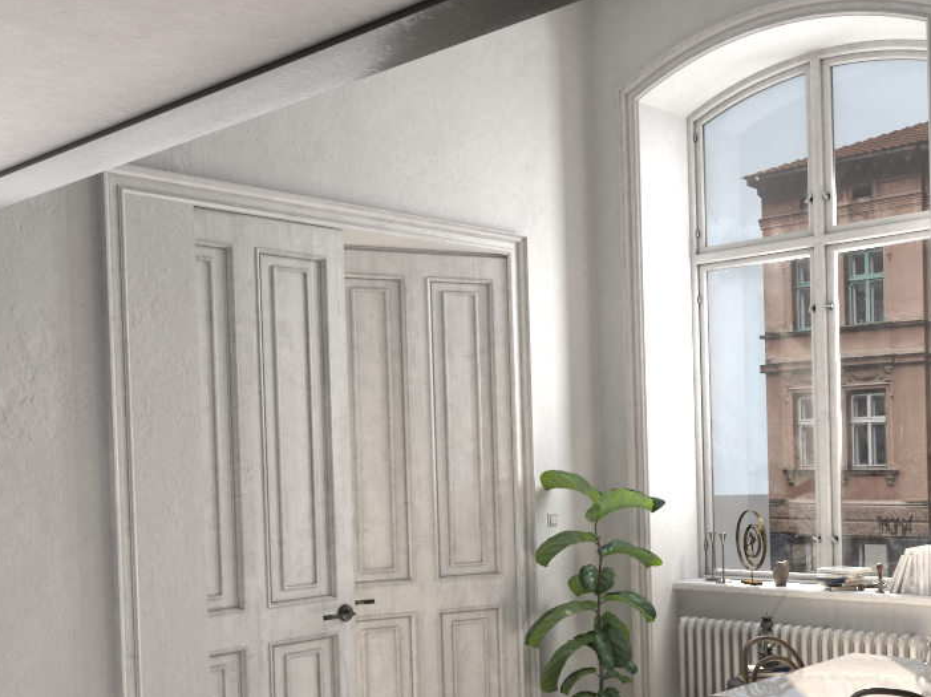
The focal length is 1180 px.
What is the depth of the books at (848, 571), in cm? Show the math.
Endpoints: (816, 574), (873, 570)
Actual size ≈ 31.3 cm
Size in pixels = sqrt((873 - 816)^2 + (574 - 570)^2) = 57 px
Depth = focal length * actual size / size in pixels = 1180 * 31.3 / 57 = 648.0 cm
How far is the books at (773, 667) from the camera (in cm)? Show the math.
Endpoints: (749, 670), (791, 669)
Actual size ≈ 21.6 cm
Size in pixels = sqrt((791 - 749)^2 + (670 - 669)^2) = 42 px
Depth = focal length * actual size / size in pixels = 1180 * 21.6 / 42 = 606.9 cm
